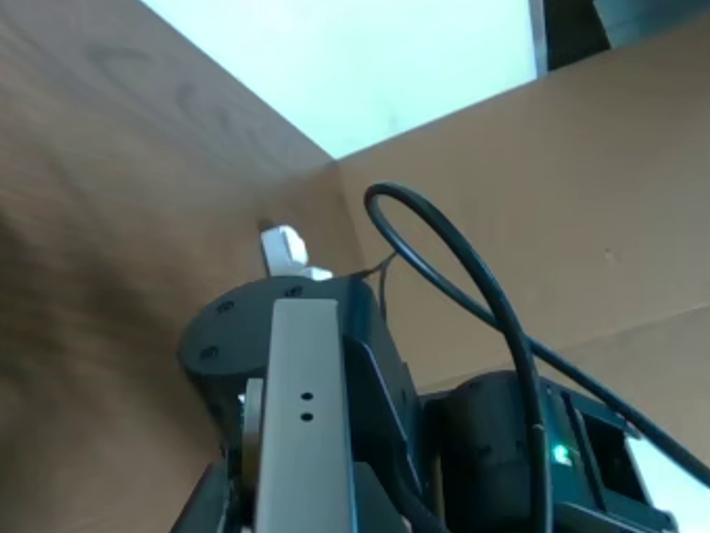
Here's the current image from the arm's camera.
Question: Check which of the surface at (399, 310) and the surface at (264, 304) is farther from the camera.
Answer: the surface at (399, 310)

Question: Check which of the surface at (562, 264) and the surface at (76, 124) is farther from the camera.
Answer: the surface at (562, 264)

Question: How far off is the surface at (399, 310) from the surface at (76, 124)?
Answer: 0.698 m

Question: Tell me how far into the scene the surface at (424, 241) sits, measured from the camera.
Answer: 1.086 m

Question: How far does the surface at (612, 74) lie from the point of view of this shot?
Answer: 1.041 m

Question: Estimate the camera's range to the surface at (356, 159).
Answer: 1.166 m

